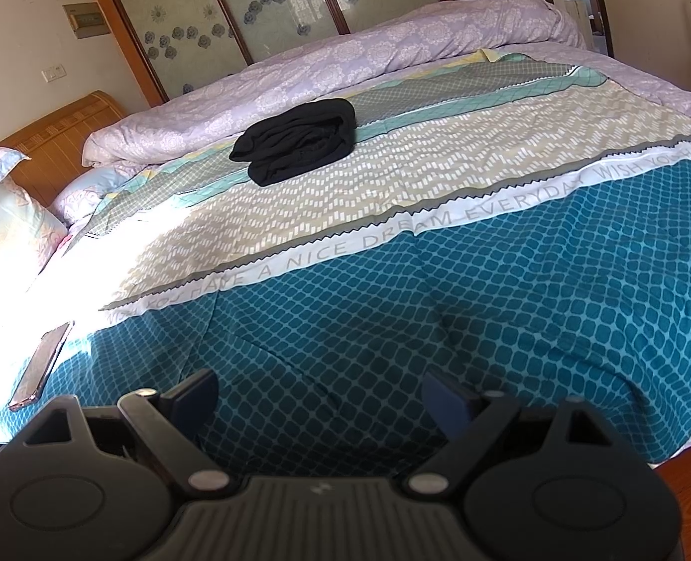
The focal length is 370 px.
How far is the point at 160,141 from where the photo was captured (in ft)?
3.70

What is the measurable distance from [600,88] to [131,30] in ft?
8.48

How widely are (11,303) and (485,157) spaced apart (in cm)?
106.3

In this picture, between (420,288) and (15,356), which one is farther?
(15,356)

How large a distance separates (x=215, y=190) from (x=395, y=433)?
58.5cm

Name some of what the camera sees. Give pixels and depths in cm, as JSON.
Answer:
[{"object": "rolled duvet", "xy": [377, 61], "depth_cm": 99.3}, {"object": "pants", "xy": [297, 141], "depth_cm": 55.6}]

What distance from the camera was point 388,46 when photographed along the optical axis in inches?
38.51

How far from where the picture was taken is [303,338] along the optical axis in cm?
27.2

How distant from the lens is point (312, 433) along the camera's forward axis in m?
0.22

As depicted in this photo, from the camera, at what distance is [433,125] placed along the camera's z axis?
556 millimetres

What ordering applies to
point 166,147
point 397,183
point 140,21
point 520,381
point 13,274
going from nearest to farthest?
point 520,381 < point 397,183 < point 13,274 < point 166,147 < point 140,21

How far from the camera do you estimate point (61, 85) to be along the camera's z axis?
1.30 m

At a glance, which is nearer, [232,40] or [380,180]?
[380,180]

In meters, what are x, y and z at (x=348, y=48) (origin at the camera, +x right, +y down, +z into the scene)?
(0.021, -0.733, 1.019)

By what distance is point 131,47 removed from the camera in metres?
1.79

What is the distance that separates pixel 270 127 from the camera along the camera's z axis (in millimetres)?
581

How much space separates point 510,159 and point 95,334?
552 mm

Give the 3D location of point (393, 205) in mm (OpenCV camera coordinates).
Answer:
(52, -80, 391)
